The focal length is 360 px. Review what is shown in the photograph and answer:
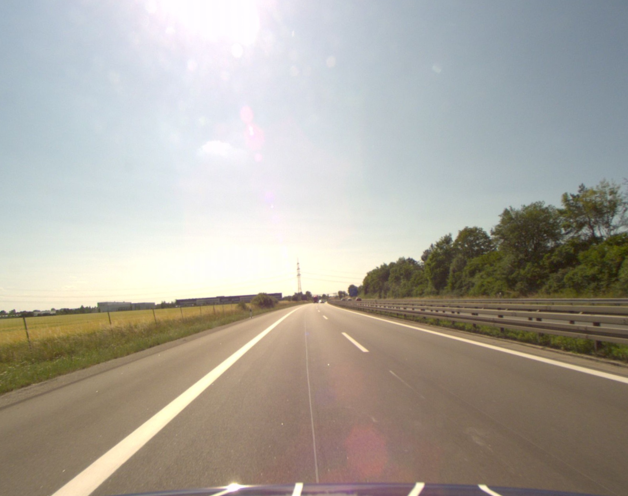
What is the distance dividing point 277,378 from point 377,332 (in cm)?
1005

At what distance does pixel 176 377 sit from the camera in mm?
7547

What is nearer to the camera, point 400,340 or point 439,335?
point 400,340

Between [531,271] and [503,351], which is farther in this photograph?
[531,271]

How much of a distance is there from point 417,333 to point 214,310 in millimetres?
23938

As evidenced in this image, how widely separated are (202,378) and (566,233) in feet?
153

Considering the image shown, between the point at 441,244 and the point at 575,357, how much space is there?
64544 mm

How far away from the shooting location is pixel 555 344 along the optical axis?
9561 millimetres

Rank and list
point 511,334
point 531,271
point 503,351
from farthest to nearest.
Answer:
point 531,271, point 511,334, point 503,351

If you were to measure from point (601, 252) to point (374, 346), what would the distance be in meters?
30.9

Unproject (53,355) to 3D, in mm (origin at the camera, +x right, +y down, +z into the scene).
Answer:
(-8600, 3522, 10997)

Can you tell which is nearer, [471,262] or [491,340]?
[491,340]

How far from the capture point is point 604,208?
39188mm

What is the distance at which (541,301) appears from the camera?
30.7m

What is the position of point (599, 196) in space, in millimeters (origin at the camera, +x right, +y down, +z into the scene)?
(28784, -4806, 38714)

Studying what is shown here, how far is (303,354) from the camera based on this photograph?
35.0 feet

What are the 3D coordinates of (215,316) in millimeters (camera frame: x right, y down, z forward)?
(-9050, 6301, 31510)

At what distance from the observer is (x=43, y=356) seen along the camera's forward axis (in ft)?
35.0

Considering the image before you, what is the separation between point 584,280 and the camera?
3275 centimetres

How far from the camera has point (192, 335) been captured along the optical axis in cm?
1818

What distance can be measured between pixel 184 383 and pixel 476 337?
1088 centimetres

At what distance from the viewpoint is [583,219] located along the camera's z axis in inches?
1562

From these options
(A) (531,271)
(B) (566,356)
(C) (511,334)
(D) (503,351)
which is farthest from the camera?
(A) (531,271)
